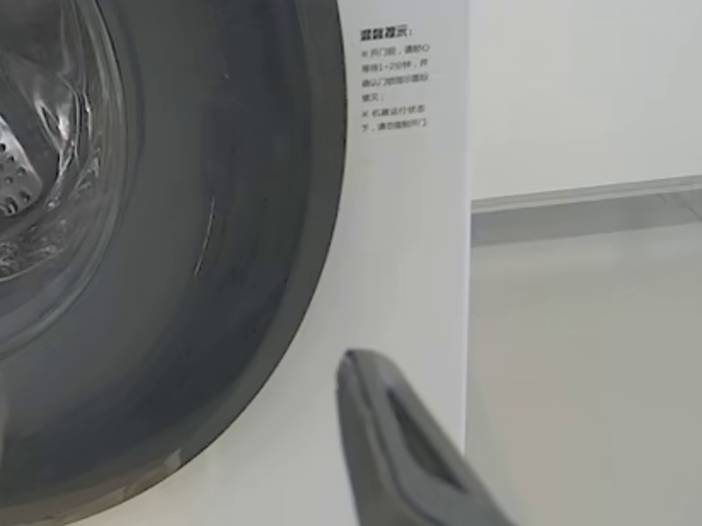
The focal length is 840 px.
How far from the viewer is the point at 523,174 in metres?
1.141

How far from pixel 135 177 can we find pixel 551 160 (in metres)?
0.822

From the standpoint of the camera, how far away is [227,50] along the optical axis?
0.351 metres

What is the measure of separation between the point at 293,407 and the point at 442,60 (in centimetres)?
20.2

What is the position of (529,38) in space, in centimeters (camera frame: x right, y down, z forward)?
(20.1, -26.4, 105.3)

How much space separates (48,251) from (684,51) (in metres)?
0.884

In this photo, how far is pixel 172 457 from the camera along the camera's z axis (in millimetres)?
428

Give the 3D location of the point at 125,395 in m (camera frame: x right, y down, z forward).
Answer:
(-0.114, 0.068, 0.418)

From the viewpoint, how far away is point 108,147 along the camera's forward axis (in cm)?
40.3

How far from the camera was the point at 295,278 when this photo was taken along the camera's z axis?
1.265 feet

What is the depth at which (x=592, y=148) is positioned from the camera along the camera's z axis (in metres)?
1.137

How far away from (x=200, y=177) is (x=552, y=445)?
58.0 cm

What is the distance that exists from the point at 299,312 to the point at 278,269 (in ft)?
0.075

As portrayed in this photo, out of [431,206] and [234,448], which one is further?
[234,448]

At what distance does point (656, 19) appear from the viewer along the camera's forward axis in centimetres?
106.8

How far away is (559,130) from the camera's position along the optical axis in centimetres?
111.8

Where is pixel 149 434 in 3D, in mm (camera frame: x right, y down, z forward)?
(-103, 88, 422)

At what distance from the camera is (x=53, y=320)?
427 millimetres

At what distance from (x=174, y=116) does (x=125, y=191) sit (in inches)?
2.01
